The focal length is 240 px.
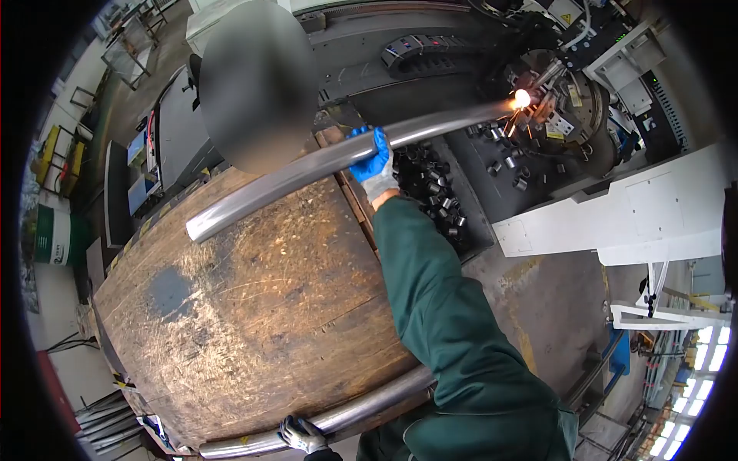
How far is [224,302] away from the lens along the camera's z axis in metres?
0.497

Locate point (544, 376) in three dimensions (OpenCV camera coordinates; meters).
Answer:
(1.435, 1.193, 1.434)

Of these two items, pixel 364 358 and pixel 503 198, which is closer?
pixel 364 358

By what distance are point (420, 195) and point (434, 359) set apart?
3.537 ft

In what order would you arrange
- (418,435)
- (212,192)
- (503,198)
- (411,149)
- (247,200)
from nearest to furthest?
(418,435)
(247,200)
(212,192)
(503,198)
(411,149)

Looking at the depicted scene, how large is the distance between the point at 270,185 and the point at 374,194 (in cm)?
20.0

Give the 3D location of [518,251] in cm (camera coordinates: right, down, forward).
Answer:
(69.8, 5.6, 105.2)

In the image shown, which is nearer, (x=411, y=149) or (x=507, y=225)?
(x=507, y=225)

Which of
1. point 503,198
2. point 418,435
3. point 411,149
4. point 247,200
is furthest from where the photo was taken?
point 411,149

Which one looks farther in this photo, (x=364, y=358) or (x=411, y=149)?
(x=411, y=149)

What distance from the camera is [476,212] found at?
1.201m

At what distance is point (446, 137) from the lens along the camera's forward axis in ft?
3.776

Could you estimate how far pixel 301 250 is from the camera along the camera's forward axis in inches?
21.21

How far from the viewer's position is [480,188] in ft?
3.607

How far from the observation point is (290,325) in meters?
0.530

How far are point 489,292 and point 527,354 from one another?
2.181 ft

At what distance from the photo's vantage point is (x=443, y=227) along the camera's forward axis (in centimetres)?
129.6

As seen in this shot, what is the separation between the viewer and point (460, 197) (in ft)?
4.173

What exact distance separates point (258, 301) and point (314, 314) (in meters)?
0.148

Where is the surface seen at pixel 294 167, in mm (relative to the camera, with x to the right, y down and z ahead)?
(-166, -142, 418)

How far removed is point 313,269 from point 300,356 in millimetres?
235

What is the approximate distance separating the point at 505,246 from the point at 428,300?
3.341 feet

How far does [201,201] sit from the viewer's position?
48.6cm
